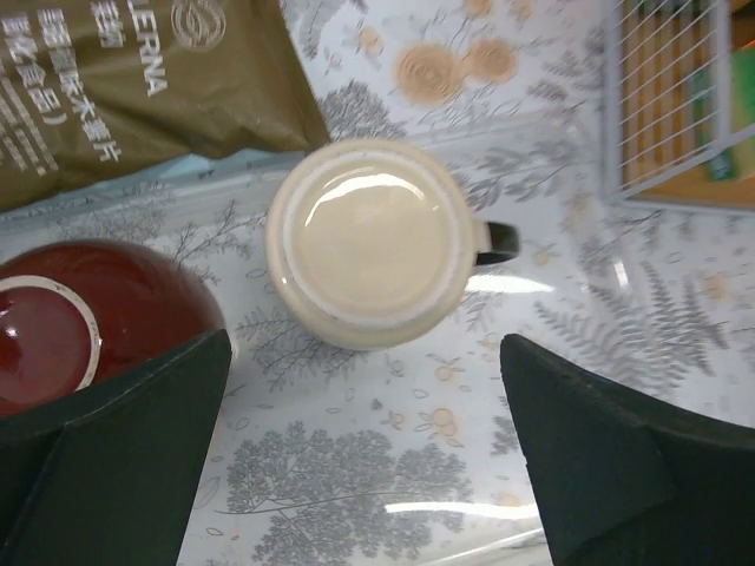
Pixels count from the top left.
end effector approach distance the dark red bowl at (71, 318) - 1.6cm.
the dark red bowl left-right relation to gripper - Left.
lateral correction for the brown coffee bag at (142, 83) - Left.
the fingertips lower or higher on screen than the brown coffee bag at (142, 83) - Lower.
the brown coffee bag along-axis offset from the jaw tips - 13.0cm.
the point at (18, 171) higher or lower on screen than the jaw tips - Higher.
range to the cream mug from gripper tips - 4.3cm.
